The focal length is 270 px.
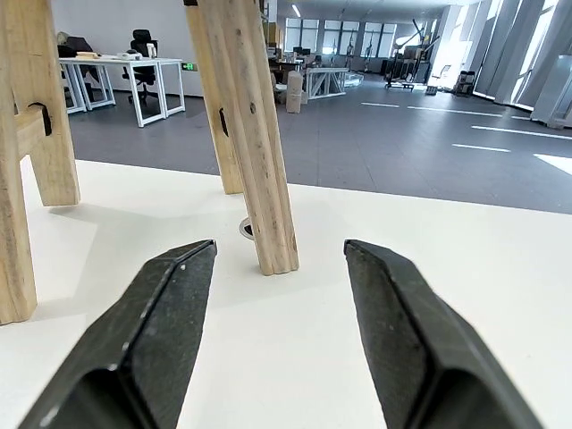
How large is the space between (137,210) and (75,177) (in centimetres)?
7.5

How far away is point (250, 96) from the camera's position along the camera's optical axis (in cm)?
18.9

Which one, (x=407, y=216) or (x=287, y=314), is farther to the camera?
(x=407, y=216)

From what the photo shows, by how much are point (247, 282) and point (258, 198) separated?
0.08m

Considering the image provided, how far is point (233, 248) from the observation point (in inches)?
11.34

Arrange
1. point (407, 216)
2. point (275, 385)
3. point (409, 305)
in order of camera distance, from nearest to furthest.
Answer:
point (409, 305) → point (275, 385) → point (407, 216)

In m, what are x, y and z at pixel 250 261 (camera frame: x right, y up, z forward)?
(-0.032, -0.030, 0.273)

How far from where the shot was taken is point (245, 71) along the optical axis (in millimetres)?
181

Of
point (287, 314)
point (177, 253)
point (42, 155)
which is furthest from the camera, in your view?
point (42, 155)

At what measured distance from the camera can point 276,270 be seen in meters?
0.26

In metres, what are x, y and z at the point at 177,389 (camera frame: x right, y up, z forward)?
(-0.027, -0.040, 0.070)

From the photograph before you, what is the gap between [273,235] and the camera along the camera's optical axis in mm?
240

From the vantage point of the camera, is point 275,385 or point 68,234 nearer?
point 275,385

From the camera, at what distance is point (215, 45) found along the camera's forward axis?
173 millimetres

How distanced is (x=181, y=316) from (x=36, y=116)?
29.0cm

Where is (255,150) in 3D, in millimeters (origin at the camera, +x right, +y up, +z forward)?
(-21, 62, 207)

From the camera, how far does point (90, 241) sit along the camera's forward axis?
0.28m

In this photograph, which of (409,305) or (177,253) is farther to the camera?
(177,253)

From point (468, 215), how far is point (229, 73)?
35.9cm

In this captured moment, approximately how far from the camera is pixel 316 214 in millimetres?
358

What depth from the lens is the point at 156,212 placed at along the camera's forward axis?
34.1cm

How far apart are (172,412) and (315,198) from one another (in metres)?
0.35

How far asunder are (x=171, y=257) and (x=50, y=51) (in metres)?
0.30
